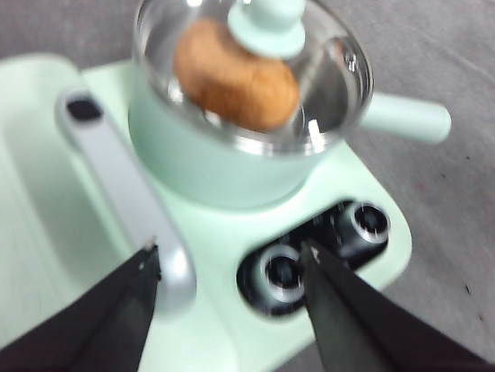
how far forward along the gripper's pointing direction is the uncovered mint-green cylindrical steamer pot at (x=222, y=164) relative to the finger tips
Use mm. Roughly is fine. Answer: 119
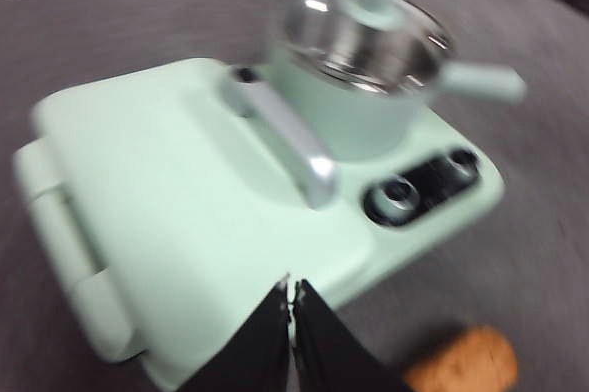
how far forward along the gripper's pointing direction is the uncovered mint-green cylindrical steamer pot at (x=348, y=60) relative to the finger tips
Use mm. Roughly is fine. Answer: 380
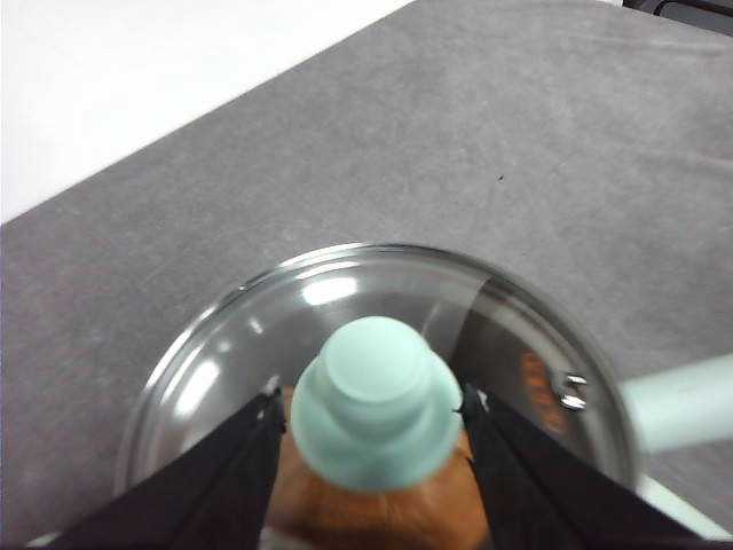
how far forward along the gripper's pointing direction is the lid at (x=502, y=338) relative to the finger tips
Use mm. Roughly is fine. Answer: 82
